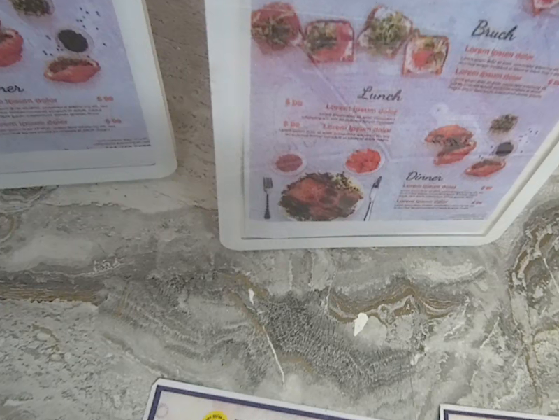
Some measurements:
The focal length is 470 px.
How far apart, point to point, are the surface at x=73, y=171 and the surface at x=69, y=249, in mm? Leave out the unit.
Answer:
36
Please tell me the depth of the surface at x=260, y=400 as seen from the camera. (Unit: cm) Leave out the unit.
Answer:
24.6
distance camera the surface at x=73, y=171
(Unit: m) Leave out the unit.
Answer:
0.265
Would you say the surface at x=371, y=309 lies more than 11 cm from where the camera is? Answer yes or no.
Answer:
Yes.
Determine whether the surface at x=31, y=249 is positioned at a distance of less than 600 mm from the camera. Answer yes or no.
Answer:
Yes.
